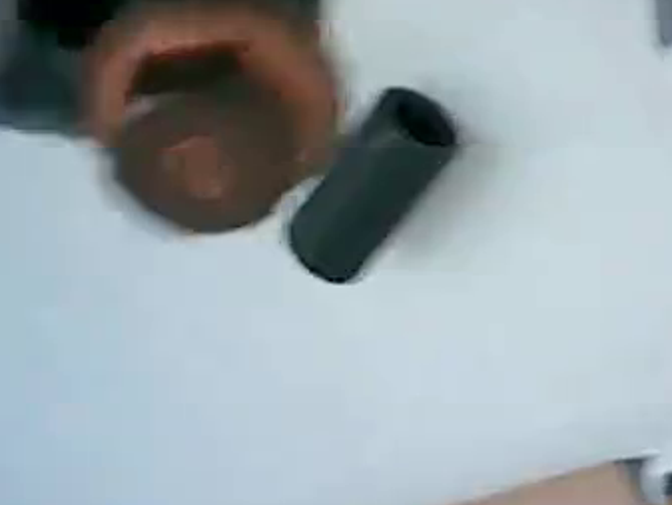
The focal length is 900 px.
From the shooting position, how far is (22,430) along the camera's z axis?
10.96 inches

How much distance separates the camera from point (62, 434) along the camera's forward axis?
281mm

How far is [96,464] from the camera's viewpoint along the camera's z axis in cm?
28.1

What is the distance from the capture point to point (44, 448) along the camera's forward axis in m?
0.28

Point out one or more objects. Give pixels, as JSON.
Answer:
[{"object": "loose black sleeve", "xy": [369, 182]}]

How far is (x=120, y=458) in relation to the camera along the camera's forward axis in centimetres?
28.3
